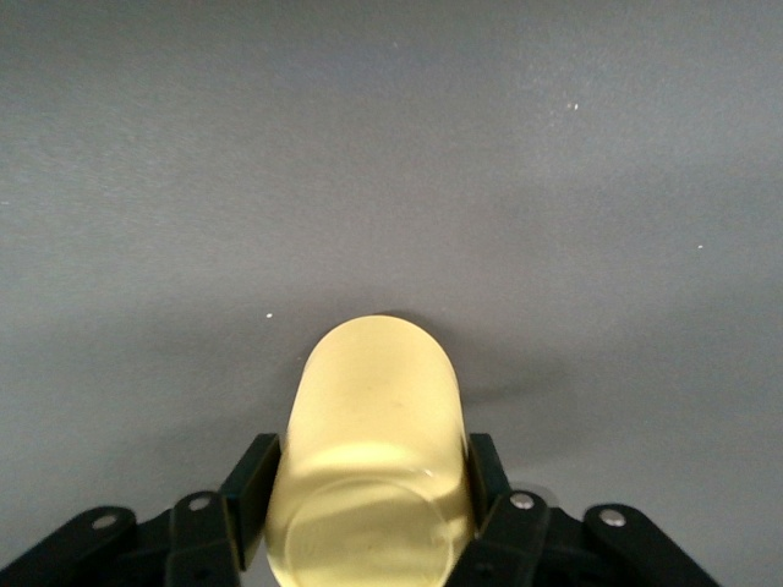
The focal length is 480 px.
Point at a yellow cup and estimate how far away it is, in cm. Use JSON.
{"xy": [371, 502], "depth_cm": 11.3}
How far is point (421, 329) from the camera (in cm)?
19.5
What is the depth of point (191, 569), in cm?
8.4
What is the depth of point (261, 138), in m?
0.186
